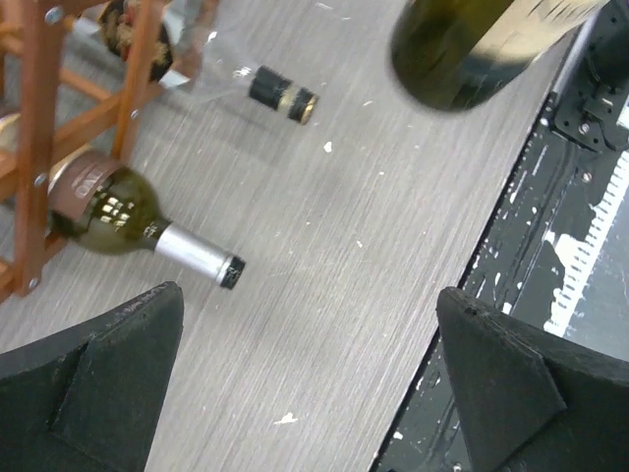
**Question:** From the camera's view, to reach the label, which way must the green wine bottle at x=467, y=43 travel horizontally?
Options: left | right
**Answer:** left

**Question:** Does sliding the label across to the green wine bottle bring it closer to the camera or take it farther from the camera?
Options: closer | farther
**Answer:** closer

**Question:** For the green wine bottle to reach the label, which vertical direction in the image does it need to move?
Options: down | up
**Answer:** down

